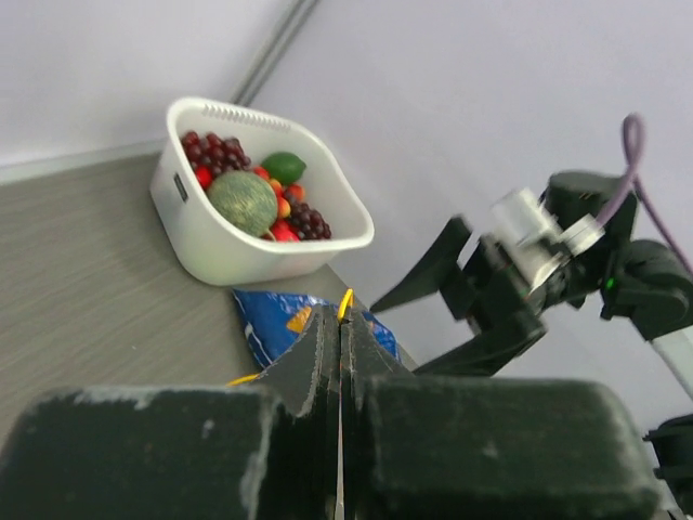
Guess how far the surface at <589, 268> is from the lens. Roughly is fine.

The surface at <589, 268> appears at a camera distance of 0.38 m.

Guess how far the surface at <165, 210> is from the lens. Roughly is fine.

The surface at <165, 210> appears at a camera distance of 0.63 m.

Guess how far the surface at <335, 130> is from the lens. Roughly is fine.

The surface at <335, 130> appears at a camera distance of 0.82 m.

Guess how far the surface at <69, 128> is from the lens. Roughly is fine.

The surface at <69, 128> appears at a camera distance of 0.60 m.

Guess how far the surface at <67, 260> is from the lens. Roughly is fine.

The surface at <67, 260> appears at a camera distance of 0.53 m.

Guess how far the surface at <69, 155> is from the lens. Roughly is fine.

The surface at <69, 155> appears at a camera distance of 0.63 m.

